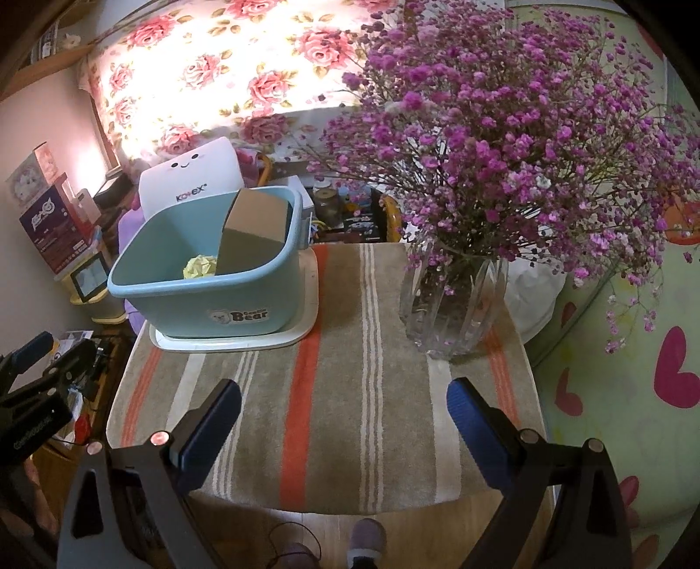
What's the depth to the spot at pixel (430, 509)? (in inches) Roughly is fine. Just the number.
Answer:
29
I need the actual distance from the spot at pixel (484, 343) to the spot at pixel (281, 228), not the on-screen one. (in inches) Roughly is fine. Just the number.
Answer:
15
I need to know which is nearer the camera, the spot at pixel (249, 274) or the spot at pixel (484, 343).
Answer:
spot at pixel (249, 274)
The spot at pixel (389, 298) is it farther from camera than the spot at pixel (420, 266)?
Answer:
yep
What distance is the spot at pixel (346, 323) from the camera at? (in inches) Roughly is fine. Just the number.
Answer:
17
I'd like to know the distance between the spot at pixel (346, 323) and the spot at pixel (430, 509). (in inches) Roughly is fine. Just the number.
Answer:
33
